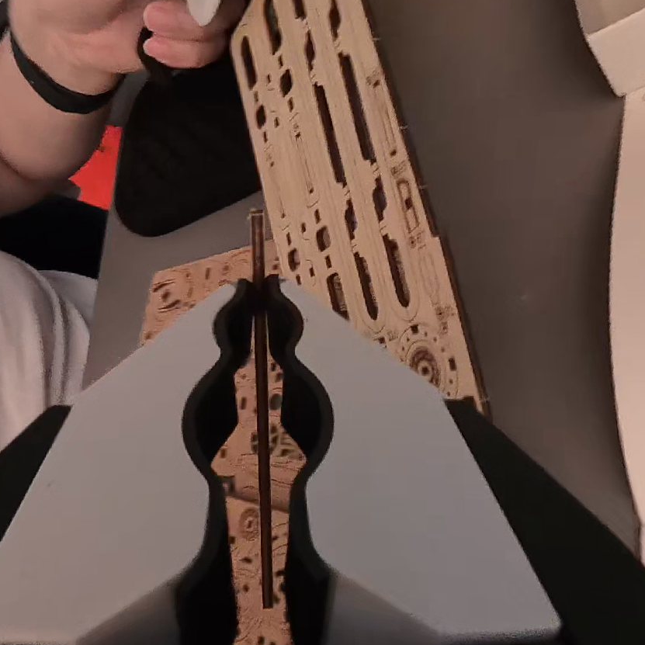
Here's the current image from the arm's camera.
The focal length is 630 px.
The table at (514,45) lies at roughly 26.1 centimetres from the camera.
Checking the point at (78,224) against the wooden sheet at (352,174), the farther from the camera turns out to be the point at (78,224).
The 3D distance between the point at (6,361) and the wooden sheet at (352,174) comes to 27.1 centimetres.
